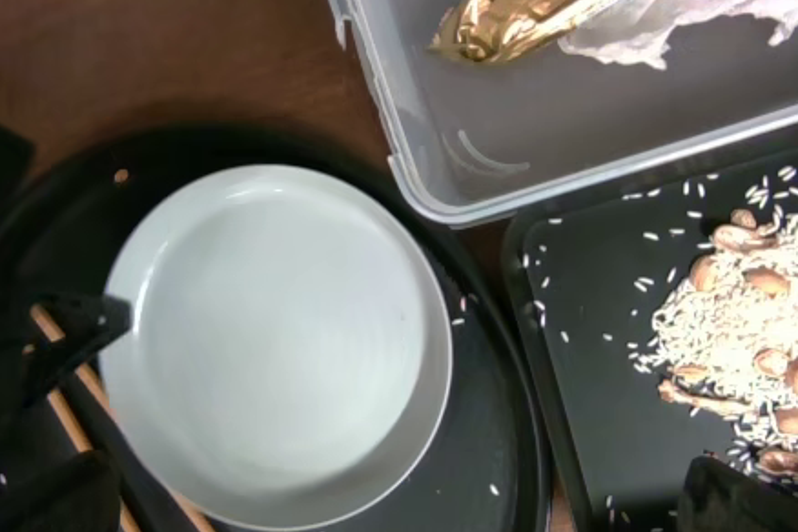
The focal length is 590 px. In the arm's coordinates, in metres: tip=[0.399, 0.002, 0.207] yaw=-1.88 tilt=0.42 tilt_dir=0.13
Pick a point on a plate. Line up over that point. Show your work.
Plate: at (281, 359)
Where the gripper would land: (475, 317)
Error right in the picture ≈ -0.104 m
Error up in the picture ≈ -0.027 m
Picture right, in the arm's axes = (cos(yaw), sin(yaw)) = (cos(-1.88), sin(-1.88)) = (-0.304, -0.953)
Picture up, in the arm's axes = (-sin(yaw), cos(yaw)) = (0.953, -0.304)
Move = error right × picture right + error up × picture up = -0.104 × (-0.304, -0.953) + (-0.027) × (0.953, -0.304) = (0.006, 0.107) m
Goal = tip + move = (0.399, 0.002) + (0.006, 0.107) = (0.405, 0.109) m
Distance to move = √(0.006² + 0.107²) = 0.107 m
Lined up to begin with (within 0.02 m)? 0.107 ≥ 0.02, so no
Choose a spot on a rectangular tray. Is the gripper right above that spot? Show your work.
Rectangular tray: at (629, 439)
Where the gripper would land: (475, 317)
Error right in the picture ≈ 0.076 m
Error up in the picture ≈ -0.059 m
Picture right, in the arm's axes = (cos(yaw), sin(yaw)) = (cos(-1.88), sin(-1.88)) = (-0.304, -0.953)
Picture up, in the arm's axes = (-sin(yaw), cos(yaw)) = (0.953, -0.304)
Move = error right × picture right + error up × picture up = 0.076 × (-0.304, -0.953) + (-0.059) × (0.953, -0.304) = (-0.079, -0.054) m
Goal = tip + move = (0.399, 0.002) + (-0.079, -0.054) = (0.320, -0.052) m
Distance to move = √((-0.079)² + (-0.054)²) = 0.096 m
Lined up (within 0.02 m)? 0.096 ≥ 0.02, so no
